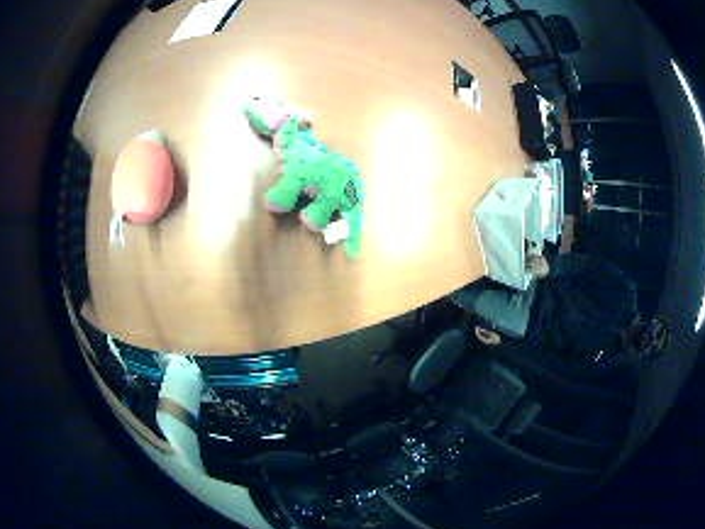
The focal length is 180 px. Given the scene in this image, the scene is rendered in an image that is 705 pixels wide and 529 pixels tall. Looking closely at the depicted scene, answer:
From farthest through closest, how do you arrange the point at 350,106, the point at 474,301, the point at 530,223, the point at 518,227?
the point at 474,301 → the point at 530,223 → the point at 518,227 → the point at 350,106

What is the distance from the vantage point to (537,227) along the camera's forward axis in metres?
0.45

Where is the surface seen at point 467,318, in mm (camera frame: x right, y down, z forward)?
(891, 473, 1282)

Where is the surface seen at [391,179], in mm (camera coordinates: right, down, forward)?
(77, -174, 340)

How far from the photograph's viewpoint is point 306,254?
32.5cm

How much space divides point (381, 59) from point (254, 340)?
2.114ft

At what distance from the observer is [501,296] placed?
2.299 ft

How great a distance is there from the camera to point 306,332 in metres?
0.37

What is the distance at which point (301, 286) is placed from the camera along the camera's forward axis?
33.9 centimetres

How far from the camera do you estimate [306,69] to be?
0.683ft

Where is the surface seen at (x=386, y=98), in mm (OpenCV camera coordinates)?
(57, -343, 276)

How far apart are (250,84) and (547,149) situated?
116.5 centimetres

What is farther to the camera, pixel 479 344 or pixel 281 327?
pixel 479 344

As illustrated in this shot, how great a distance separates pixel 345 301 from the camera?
383 millimetres

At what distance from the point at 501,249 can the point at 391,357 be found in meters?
1.50

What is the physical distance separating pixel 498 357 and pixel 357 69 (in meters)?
1.76

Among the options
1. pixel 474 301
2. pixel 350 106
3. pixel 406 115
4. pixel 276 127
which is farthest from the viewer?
pixel 474 301

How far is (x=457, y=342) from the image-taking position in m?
1.07

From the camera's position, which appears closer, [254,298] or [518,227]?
[254,298]

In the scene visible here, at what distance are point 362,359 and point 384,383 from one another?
0.52 metres

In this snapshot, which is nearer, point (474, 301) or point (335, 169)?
point (335, 169)

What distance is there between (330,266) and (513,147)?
36.83 inches

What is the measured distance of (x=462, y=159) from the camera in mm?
399
